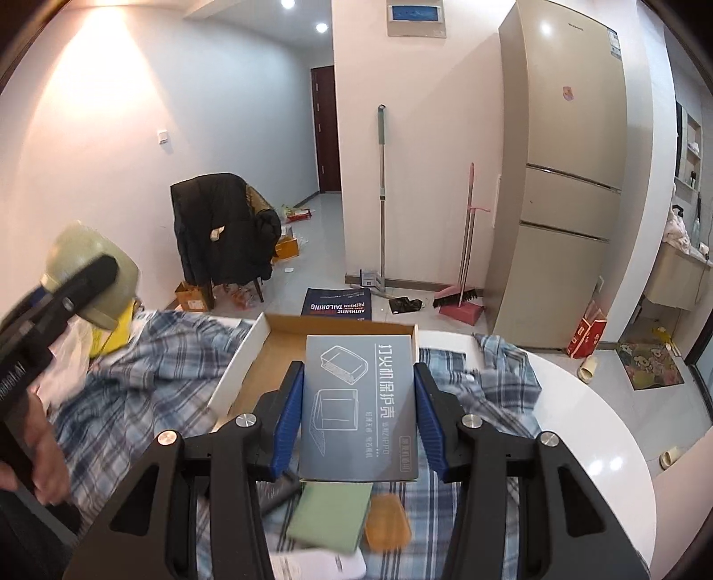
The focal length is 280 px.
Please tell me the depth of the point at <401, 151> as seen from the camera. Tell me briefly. In camera coordinates, the point at <401, 151> has a depth of 53.2 in.
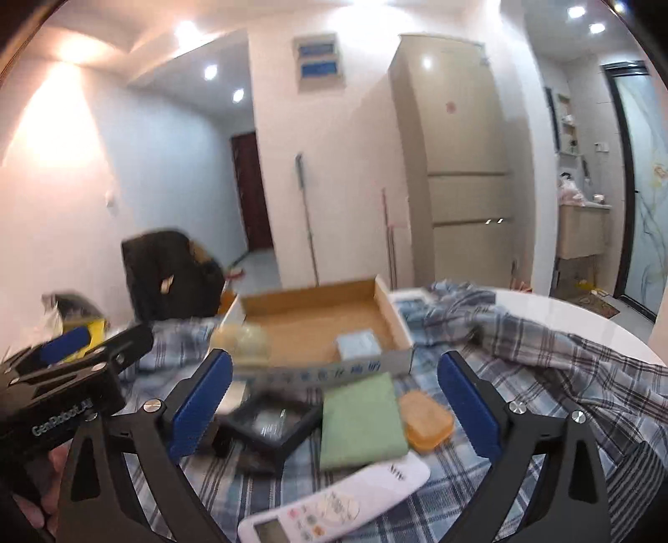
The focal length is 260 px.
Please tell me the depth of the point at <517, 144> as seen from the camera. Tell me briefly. In camera coordinates, the point at <517, 144> has a depth of 45.0 in.
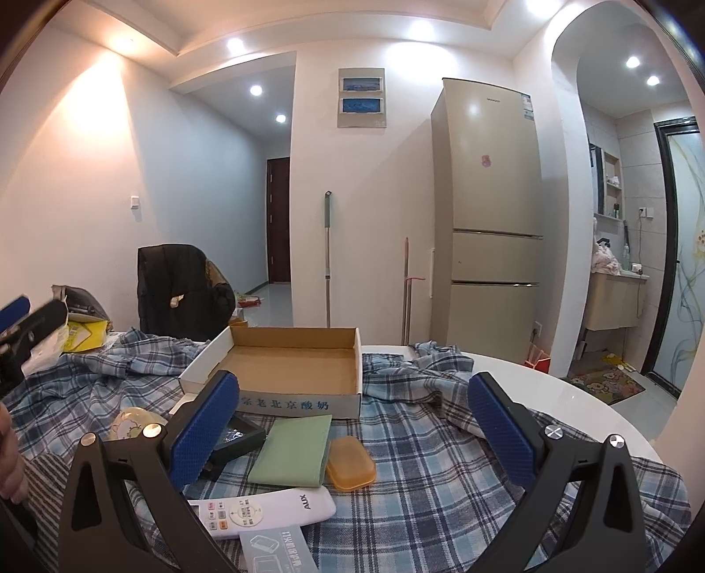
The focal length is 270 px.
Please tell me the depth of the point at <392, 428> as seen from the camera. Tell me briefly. In camera coordinates, the point at <392, 428> has a depth of 11.1 in.
